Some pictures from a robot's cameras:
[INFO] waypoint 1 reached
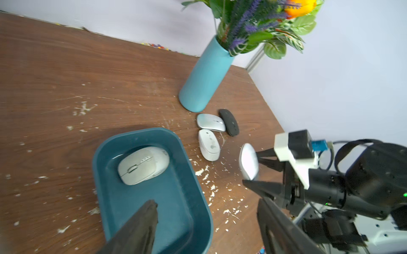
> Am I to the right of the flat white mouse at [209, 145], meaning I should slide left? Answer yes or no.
no
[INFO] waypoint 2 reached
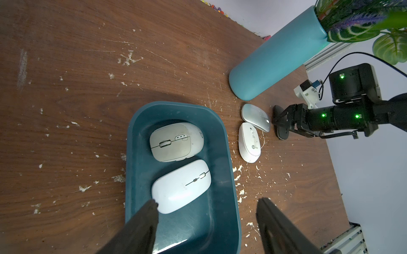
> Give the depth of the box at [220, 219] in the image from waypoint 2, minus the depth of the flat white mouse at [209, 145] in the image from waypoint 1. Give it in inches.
-6.0 inches
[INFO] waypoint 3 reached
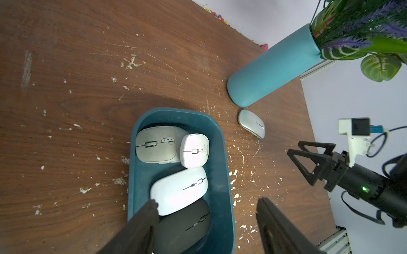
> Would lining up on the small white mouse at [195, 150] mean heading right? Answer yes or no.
no
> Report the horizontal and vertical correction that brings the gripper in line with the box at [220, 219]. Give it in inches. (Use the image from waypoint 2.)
right 1.1 inches, down 6.7 inches
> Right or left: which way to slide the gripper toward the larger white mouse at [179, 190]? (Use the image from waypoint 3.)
left
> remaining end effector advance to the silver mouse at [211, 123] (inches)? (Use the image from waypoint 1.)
approx. 14.2 inches
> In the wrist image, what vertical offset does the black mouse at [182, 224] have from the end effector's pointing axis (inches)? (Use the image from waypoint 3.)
down 6.1 inches
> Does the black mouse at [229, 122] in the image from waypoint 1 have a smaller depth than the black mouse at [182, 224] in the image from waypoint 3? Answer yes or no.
no
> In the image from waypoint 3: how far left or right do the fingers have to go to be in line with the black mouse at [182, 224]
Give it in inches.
left 1.4 inches
